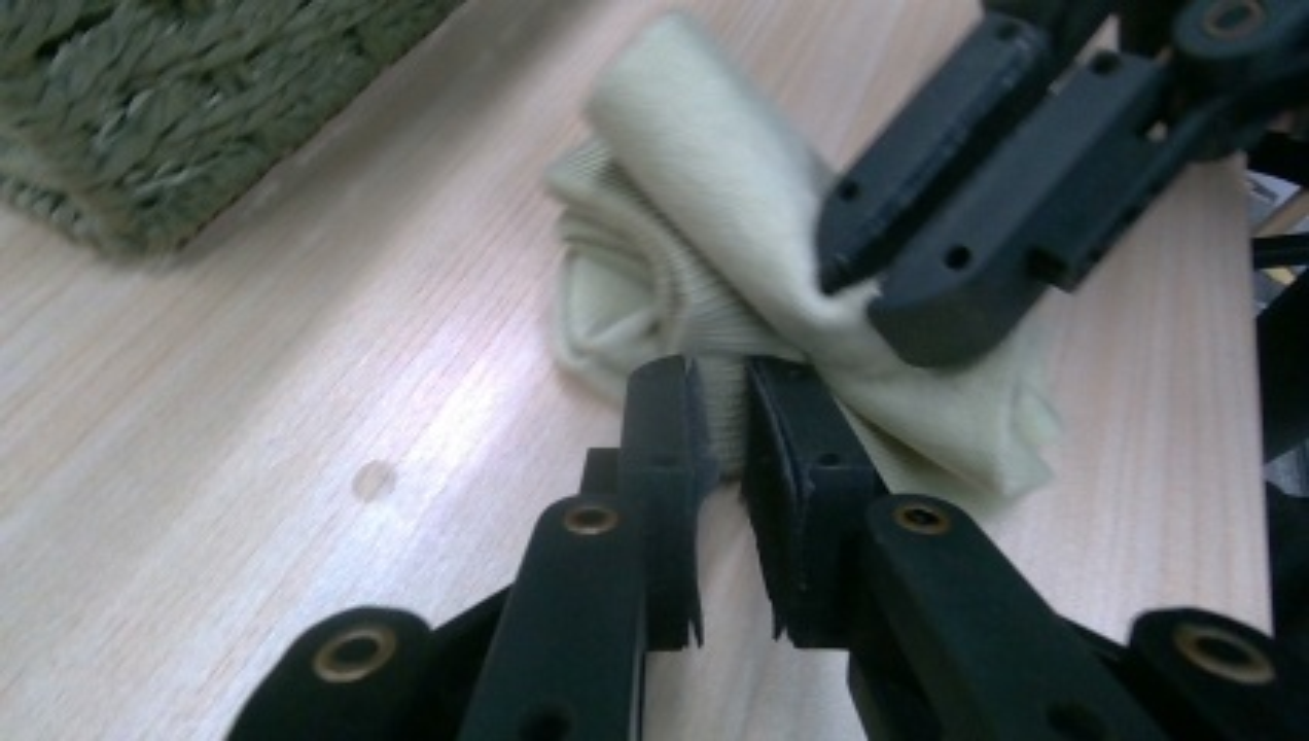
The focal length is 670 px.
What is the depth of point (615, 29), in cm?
16.0
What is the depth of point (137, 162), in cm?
9.6
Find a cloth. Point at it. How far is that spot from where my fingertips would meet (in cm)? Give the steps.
Where the fingertips would meet: at (716, 409), depth: about 11.2 cm
Cloth: at (693, 186), depth: about 7.9 cm
Forward = object depth - fingertip depth = 7.9 - 11.2 = -3.3 cm
Right of the fingertips: about -0.6 cm
Down from the fingertips: about -2.8 cm
Distance = sqrt(forward^2 + right^2 + down^2) = sqrt((-3.3)^2 + (-0.6)^2 + (-2.8)^2) = 4.4 cm
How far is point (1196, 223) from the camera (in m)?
0.17
